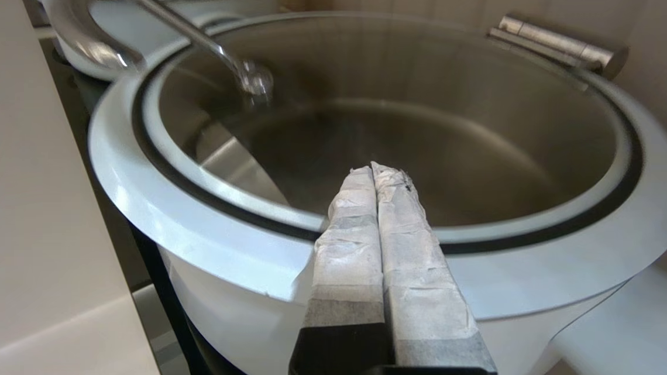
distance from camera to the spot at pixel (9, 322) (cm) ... 23.4
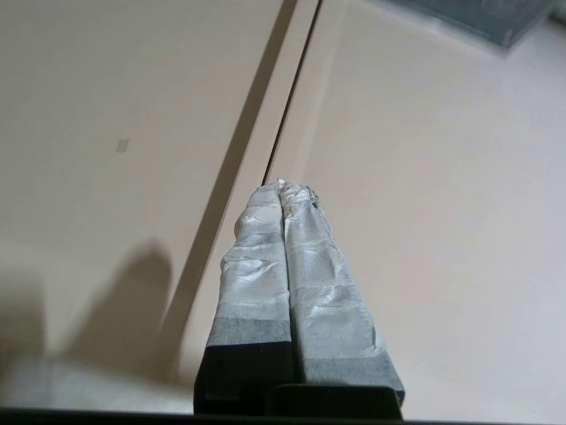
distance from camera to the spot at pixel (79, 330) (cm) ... 20.9
